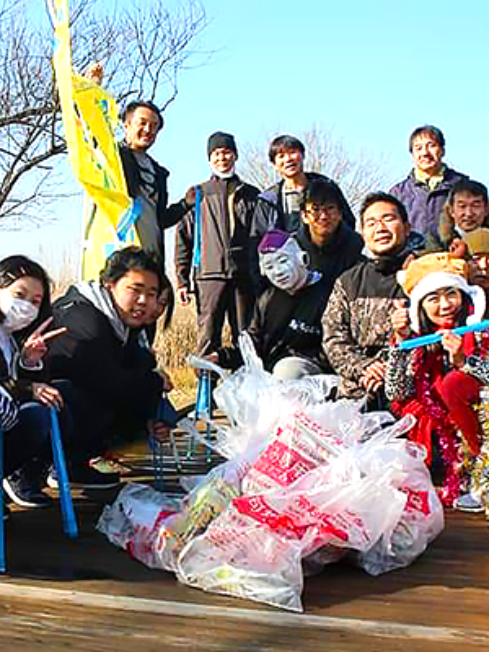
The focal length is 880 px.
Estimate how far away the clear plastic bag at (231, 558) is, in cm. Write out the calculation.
Endpoints: (178, 557), (303, 586)
Actual size ≈ 36.4 cm
Apparent size = √((303 − 178)² + (586 − 557)²) = 128 px
Depth = focal length × actual size / apparent size = 880 × 36.4 / 128 = 250.2 cm
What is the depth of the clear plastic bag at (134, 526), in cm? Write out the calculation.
Endpoints: (125, 484), (170, 569)
Actual size ≈ 32.3 cm
Apparent size = √((170 − 125)² + (569 − 484)²) = 96 px
Depth = focal length × actual size / apparent size = 880 × 32.3 / 96 = 296.1 cm
